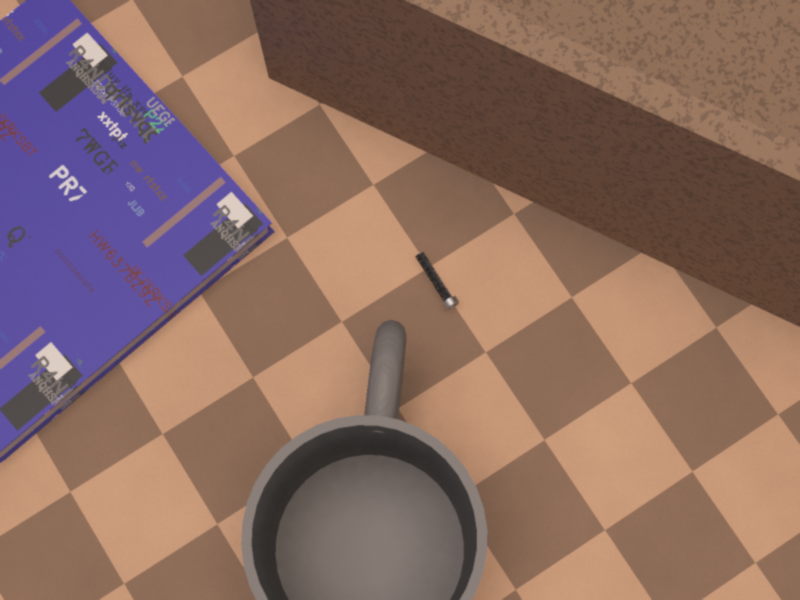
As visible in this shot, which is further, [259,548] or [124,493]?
[124,493]

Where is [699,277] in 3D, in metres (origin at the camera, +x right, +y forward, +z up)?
(0.110, 0.489, 0.008)

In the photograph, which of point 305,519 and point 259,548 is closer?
point 259,548

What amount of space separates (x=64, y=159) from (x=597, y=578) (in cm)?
24.5

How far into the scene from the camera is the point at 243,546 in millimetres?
387

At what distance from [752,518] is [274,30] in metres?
0.240

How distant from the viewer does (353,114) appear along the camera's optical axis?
0.502 metres

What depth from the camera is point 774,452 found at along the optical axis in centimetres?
47.7

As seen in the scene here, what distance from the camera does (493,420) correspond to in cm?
47.9

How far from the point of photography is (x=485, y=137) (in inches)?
18.07

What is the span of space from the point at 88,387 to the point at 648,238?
0.209 m

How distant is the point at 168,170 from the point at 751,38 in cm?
22.7

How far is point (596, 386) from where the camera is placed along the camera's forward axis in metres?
0.482

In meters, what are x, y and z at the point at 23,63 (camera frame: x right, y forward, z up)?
(-0.141, 0.496, 0.088)

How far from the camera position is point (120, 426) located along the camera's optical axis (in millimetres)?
479

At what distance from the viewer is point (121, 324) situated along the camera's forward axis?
1.556ft
